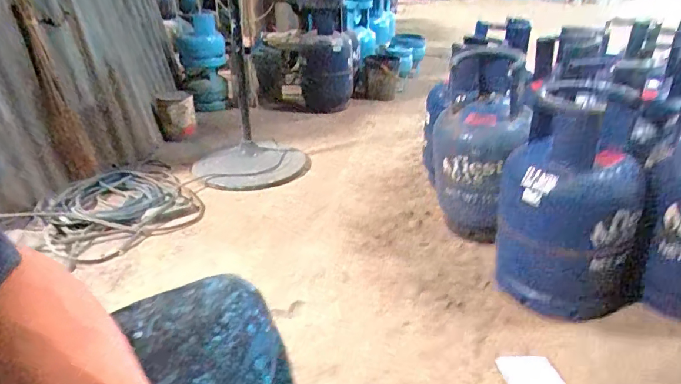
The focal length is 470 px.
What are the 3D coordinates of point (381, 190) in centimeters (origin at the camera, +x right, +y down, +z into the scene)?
(16.4, -0.6, 184.8)

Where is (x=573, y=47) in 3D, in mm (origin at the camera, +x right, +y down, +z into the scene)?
(734, -455, 1471)

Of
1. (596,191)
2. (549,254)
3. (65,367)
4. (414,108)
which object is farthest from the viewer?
(414,108)

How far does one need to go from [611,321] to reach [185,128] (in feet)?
6.063

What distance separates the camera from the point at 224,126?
90.41 inches

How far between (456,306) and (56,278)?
3.417 ft

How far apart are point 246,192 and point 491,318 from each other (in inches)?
39.68

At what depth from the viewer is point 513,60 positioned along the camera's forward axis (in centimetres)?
125.0

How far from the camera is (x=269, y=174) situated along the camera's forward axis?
1.883m

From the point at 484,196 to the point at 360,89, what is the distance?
1514 mm

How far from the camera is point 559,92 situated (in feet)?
3.659

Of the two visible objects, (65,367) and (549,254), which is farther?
(549,254)

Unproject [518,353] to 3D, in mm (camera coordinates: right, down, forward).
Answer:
(402, 363, 1051)

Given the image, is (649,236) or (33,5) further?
(33,5)

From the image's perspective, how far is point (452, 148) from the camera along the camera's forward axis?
1430mm

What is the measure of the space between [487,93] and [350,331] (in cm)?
82.4

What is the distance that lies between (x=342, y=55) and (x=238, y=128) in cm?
77.2

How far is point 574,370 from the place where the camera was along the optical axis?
1.016 meters

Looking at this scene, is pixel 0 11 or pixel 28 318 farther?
pixel 0 11

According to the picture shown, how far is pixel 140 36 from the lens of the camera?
227.1cm

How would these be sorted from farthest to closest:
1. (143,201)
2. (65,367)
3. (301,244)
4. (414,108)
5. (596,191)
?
(414,108), (143,201), (301,244), (596,191), (65,367)

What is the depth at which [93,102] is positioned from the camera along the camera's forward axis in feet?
6.308

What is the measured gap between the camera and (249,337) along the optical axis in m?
0.393
